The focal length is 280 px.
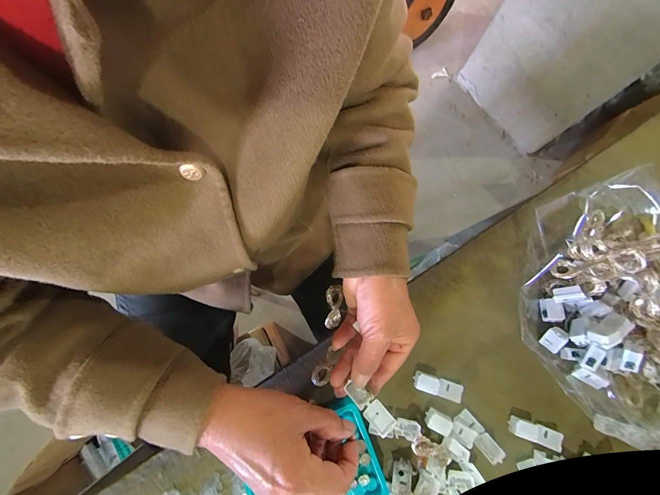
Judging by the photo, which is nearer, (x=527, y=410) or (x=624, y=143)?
(x=527, y=410)

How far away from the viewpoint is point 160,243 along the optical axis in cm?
22.7

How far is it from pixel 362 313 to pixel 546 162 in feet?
4.11

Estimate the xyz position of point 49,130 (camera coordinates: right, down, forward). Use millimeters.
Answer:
(-109, -45, 110)

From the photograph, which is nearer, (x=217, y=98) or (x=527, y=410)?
(x=217, y=98)

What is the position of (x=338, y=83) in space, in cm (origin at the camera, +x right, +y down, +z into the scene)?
(0.5, -10.0, 17.2)

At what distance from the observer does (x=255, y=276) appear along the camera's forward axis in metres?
0.40

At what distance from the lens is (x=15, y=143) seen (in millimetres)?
105

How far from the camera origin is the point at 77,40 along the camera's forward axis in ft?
0.31

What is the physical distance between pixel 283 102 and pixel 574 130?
1.46 meters

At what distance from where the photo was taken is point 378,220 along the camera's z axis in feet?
0.83

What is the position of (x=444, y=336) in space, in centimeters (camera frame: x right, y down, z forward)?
(13.4, 10.5, 33.4)

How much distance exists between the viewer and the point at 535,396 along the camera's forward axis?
32.0cm

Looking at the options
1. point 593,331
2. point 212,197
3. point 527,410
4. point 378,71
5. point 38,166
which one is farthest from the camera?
point 527,410

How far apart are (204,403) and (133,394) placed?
0.05m

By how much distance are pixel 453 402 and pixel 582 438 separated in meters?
0.15

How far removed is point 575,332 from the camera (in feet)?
0.99

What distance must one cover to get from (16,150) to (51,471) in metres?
1.08

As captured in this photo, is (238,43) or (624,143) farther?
(624,143)

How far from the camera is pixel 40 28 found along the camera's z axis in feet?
0.38

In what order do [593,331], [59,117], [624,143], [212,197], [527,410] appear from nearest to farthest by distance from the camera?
[59,117], [212,197], [593,331], [527,410], [624,143]

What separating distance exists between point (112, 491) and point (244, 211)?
331 mm

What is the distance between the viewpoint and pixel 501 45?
3.108ft
